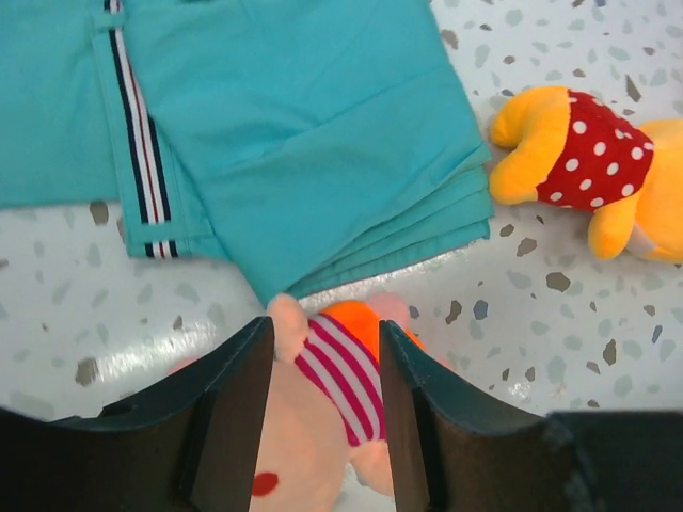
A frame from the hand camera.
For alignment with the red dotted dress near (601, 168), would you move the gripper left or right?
right
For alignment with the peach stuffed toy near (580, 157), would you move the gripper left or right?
right
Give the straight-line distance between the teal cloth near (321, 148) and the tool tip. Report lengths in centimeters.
15.9 cm
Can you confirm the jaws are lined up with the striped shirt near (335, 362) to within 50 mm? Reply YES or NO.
NO
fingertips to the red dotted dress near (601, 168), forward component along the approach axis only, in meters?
0.149 m
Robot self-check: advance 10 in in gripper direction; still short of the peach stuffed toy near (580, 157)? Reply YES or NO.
NO
